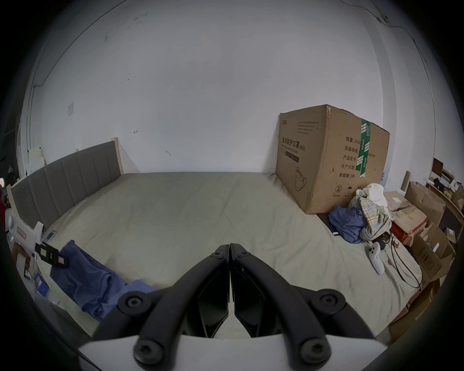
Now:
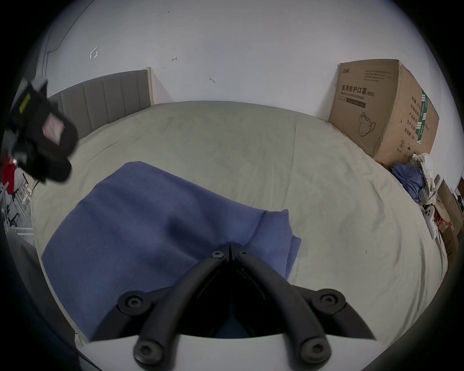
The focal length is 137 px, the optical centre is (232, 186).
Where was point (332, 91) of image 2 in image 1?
[275, 143]
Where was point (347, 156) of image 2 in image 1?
[263, 230]
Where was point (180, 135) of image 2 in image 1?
[137, 235]
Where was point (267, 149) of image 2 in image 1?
[187, 247]
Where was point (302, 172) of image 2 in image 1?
hidden
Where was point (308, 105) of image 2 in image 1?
[254, 162]
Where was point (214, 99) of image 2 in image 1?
[172, 169]
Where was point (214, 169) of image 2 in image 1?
[153, 269]
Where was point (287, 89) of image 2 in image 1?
[233, 153]
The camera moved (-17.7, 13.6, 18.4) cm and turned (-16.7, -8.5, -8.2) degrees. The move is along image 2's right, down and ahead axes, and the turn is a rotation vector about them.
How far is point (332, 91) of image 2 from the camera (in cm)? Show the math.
In image 1: (275, 143)
Lens distortion: too large to triangulate
Depth ≈ 67.5 cm
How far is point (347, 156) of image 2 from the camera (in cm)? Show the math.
In image 1: (263, 230)
Lens distortion: too large to triangulate
Depth ≈ 31.8 cm
